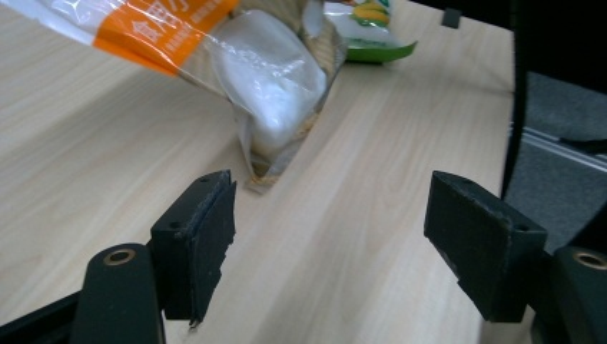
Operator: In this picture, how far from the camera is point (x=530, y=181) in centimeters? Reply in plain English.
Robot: I'd estimate 106.2cm.
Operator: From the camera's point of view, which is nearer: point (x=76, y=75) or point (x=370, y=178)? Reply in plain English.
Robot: Point (x=370, y=178) sits closer.
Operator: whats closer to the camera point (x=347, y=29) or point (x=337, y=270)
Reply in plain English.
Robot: Should be point (x=337, y=270).
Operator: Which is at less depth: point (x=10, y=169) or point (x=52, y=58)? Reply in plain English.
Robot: The nearer one is point (x=10, y=169).
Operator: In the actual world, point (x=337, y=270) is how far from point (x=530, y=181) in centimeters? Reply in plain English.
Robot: That's roughly 116.2cm.
